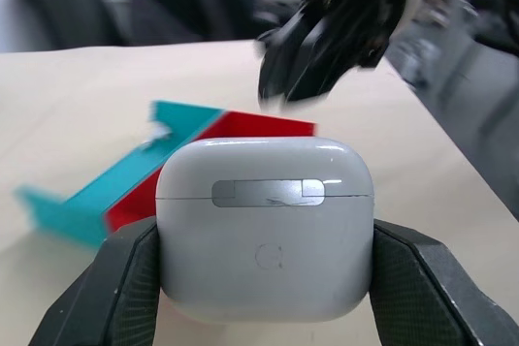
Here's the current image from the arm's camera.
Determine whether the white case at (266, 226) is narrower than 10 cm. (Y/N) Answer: Y.
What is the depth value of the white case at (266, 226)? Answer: 8.8 cm.
